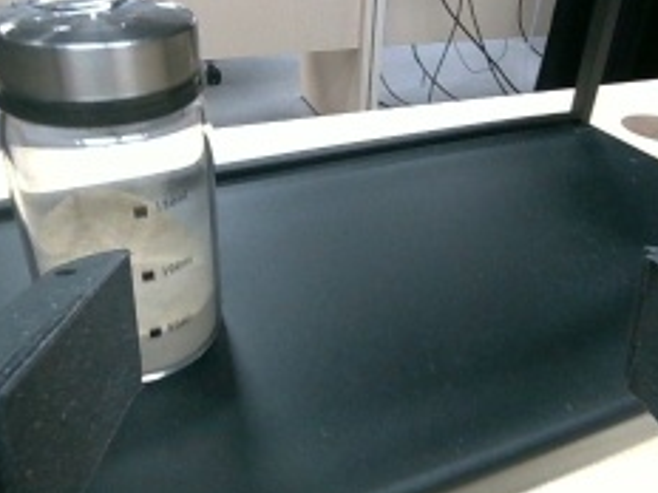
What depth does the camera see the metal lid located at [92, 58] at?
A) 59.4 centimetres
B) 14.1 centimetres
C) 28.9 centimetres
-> B)
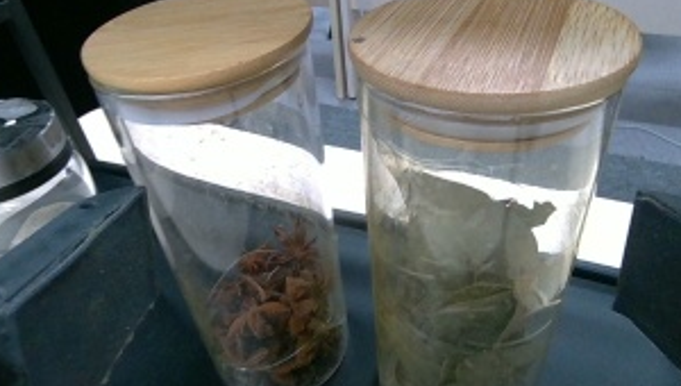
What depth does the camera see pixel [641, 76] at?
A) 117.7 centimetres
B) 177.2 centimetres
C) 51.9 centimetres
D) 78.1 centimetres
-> B)
